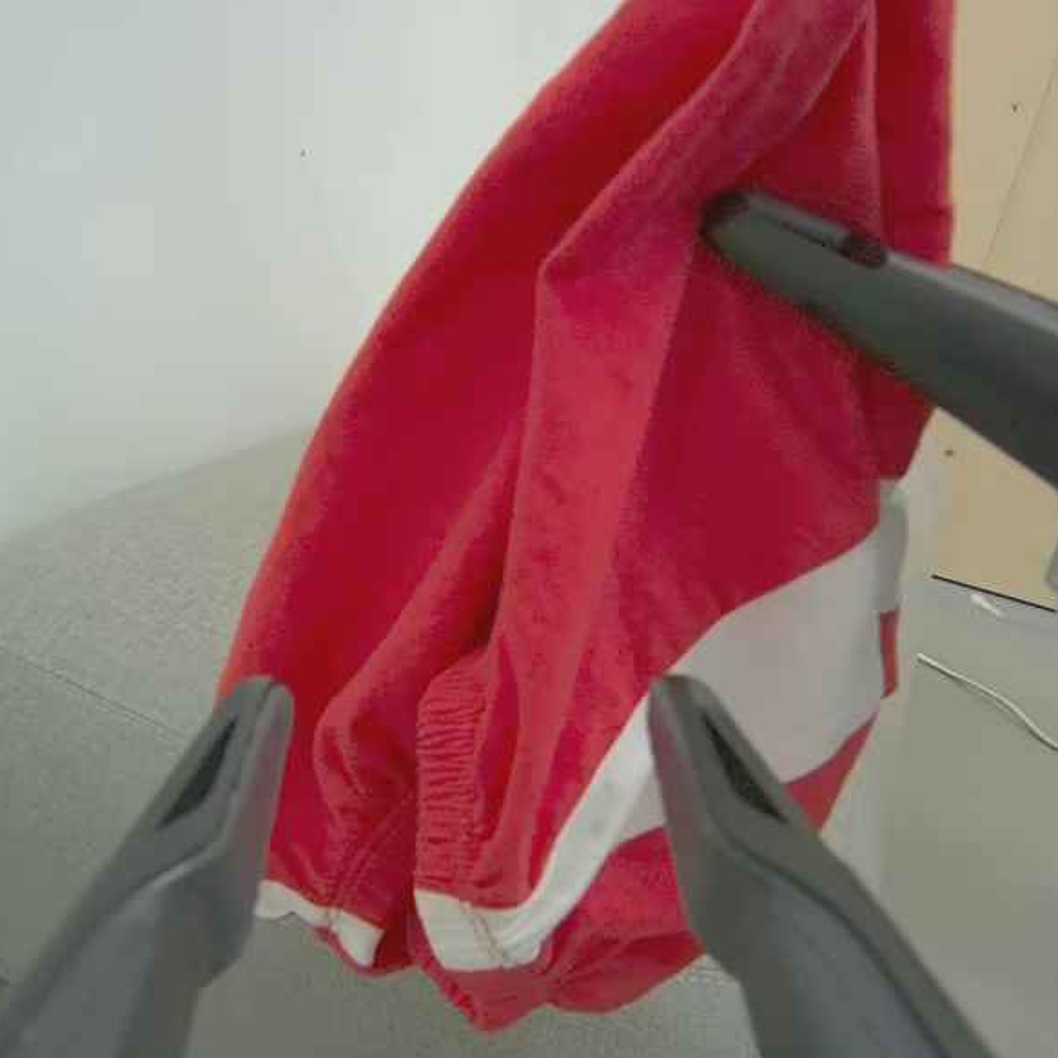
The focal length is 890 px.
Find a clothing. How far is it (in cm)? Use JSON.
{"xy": [594, 516], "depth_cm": 15.4}
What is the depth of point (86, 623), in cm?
48.6
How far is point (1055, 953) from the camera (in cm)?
81.9
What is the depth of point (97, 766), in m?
0.45
